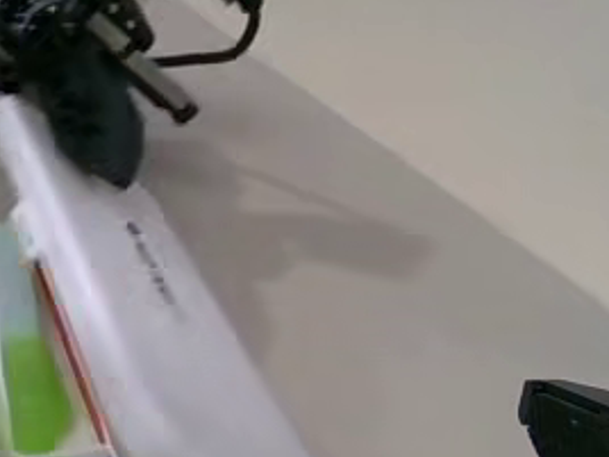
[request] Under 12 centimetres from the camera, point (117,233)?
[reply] Nope
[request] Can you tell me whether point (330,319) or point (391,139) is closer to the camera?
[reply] Point (330,319)
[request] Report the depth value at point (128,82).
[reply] Around 35.5 centimetres
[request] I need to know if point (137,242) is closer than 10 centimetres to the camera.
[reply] Nope
